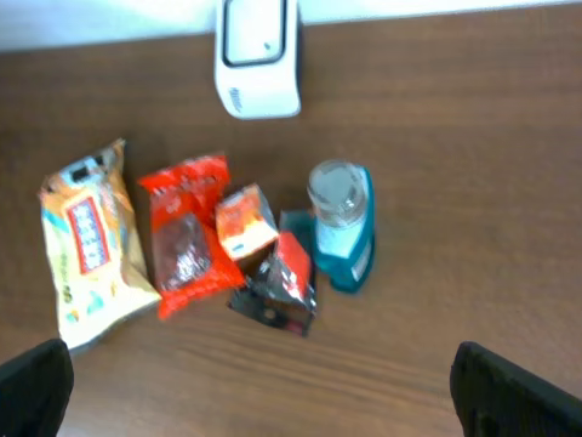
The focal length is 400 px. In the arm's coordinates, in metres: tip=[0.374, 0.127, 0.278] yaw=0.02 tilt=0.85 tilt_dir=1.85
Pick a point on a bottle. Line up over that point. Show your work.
Bottle: at (340, 180)
Where the gripper would land: (349, 371)
Offset right in the image ≈ 0.015 m (measured in the arm's xy plane; from this camera angle, the point appears left of the landing spot)
Offset up in the image ≈ 0.102 m
Image right, in the arm's axes = (cos(yaw), sin(yaw)) = (cos(0.02), sin(0.02)) = (1.000, 0.020)
Image up, in the arm's axes = (-sin(yaw), cos(yaw)) = (-0.020, 1.000)
Move = offset right · image right + offset up · image up = 0.015 · (1.000, 0.020) + 0.102 · (-0.020, 1.000) = (0.013, 0.102) m
New position = tip + move = (0.374, 0.127) + (0.013, 0.102) = (0.387, 0.229) m
Distance to move = √(0.013² + 0.102²) = 0.103 m
Lined up to begin with (within 0.02 m)? 0.103 ≥ 0.02, so no
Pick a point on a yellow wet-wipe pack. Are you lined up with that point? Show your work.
Yellow wet-wipe pack: at (106, 290)
Where the gripper would land: (349, 371)
Offset right in the image ≈ -0.247 m
Offset up in the image ≈ 0.078 m
Image right, in the arm's axes = (cos(yaw), sin(yaw)) = (cos(0.02), sin(0.02)) = (1.000, 0.020)
Image up, in the arm's axes = (-sin(yaw), cos(yaw)) = (-0.020, 1.000)
Move = offset right · image right + offset up · image up = -0.247 · (1.000, 0.020) + 0.078 · (-0.020, 1.000) = (-0.249, 0.073) m
New position = tip + move = (0.374, 0.127) + (-0.249, 0.073) = (0.125, 0.200) m
Distance to move = √((-0.249)² + 0.073²) = 0.259 m
Lined up (within 0.02 m)? 0.259 ≥ 0.02, so no
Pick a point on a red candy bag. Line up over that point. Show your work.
Red candy bag: at (197, 272)
Where the gripper would land: (349, 371)
Offset right in the image ≈ -0.135 m
Offset up in the image ≈ 0.088 m
Image right, in the arm's axes = (cos(yaw), sin(yaw)) = (cos(0.02), sin(0.02)) = (1.000, 0.020)
Image up, in the arm's axes = (-sin(yaw), cos(yaw)) = (-0.020, 1.000)
Move = offset right · image right + offset up · image up = -0.135 · (1.000, 0.020) + 0.088 · (-0.020, 1.000) = (-0.137, 0.085) m
New position = tip + move = (0.374, 0.127) + (-0.137, 0.085) = (0.237, 0.212) m
Distance to move = √((-0.137)² + 0.085²) = 0.161 m
Lined up to begin with (within 0.02 m)? 0.161 ≥ 0.02, so no
